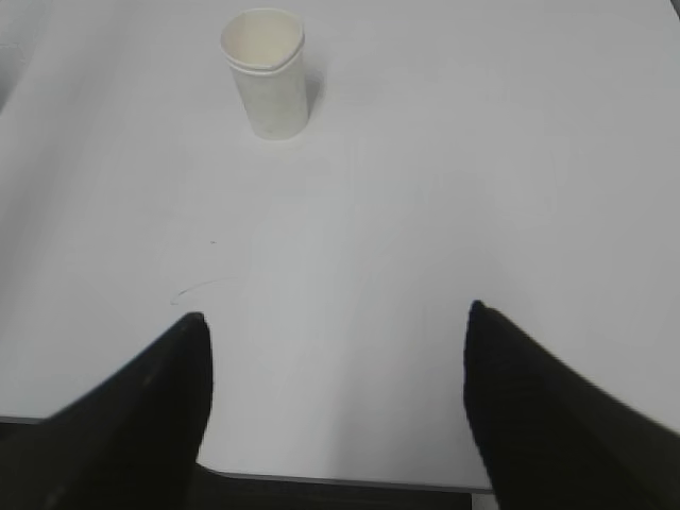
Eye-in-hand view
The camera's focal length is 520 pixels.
- Find the real distance, not the image one, between point (540,184) and the cup @ (267,72).
- Around 9.2 inches
- depth of the cup @ (267,72)
- Around 15.7 inches
- I want to know how far point (354,473) is from the camera.
- Around 12.2 inches
